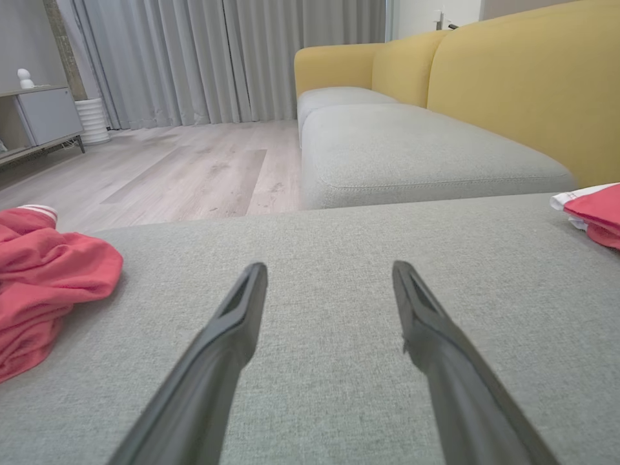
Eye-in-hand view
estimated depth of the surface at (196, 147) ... 2.546 meters
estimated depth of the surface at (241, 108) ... 3.512 meters
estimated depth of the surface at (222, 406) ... 0.068 meters
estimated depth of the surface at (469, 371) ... 0.062 meters
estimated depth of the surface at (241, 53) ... 3.285 meters
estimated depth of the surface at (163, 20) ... 3.135 meters
